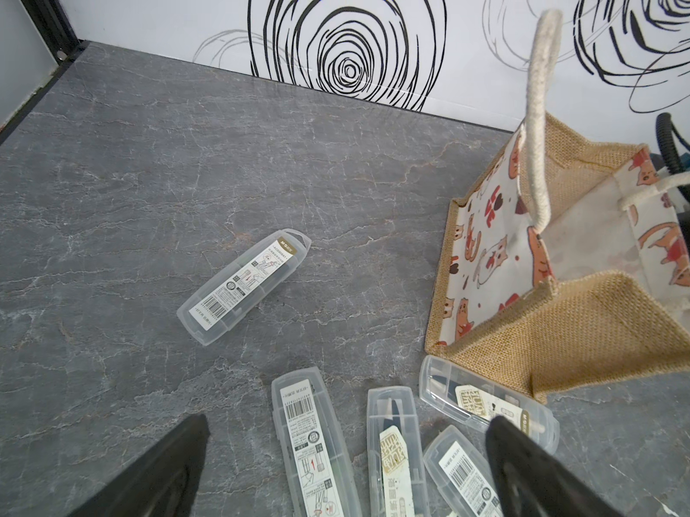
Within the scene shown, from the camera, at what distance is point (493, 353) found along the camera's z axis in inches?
11.05

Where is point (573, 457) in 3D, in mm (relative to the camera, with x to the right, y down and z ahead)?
(218, 178, 273)

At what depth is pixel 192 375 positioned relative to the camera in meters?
0.246

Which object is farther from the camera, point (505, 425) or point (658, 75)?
point (658, 75)

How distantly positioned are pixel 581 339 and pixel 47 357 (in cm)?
43.0

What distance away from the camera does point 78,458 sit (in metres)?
0.206

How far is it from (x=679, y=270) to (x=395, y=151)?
32.7cm

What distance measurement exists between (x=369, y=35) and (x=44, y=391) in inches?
21.84

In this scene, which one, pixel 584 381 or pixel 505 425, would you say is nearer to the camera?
pixel 505 425

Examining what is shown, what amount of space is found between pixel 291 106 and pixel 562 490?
1.580 feet

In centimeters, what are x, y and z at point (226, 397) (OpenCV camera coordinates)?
(-9.9, 10.9, 24.3)

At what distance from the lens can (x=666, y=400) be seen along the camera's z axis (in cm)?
32.4

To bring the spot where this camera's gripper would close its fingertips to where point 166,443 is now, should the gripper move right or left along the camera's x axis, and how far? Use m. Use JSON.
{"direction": "left", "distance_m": 0.048}

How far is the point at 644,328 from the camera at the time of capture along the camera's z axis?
0.641ft

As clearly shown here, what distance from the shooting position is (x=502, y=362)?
283 millimetres

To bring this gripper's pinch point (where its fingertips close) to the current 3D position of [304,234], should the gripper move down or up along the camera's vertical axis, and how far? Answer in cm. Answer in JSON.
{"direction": "up", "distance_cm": 7.7}

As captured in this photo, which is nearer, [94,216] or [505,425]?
[505,425]

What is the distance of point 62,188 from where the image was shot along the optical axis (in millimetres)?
305

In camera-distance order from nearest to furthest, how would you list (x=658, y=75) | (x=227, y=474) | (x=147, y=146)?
(x=227, y=474) → (x=147, y=146) → (x=658, y=75)

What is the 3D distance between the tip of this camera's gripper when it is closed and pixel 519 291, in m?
0.160

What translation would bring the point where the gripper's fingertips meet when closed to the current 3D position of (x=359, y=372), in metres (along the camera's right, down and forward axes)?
(0.013, 0.050, 0.179)

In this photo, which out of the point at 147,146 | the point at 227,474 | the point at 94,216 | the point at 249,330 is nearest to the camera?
the point at 227,474

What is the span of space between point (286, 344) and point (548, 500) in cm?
23.2

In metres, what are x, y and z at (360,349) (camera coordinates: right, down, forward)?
(0.016, 0.084, 0.285)

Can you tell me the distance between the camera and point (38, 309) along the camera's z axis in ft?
0.810

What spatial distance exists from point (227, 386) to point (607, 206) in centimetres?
39.6

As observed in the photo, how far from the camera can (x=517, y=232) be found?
0.699 ft
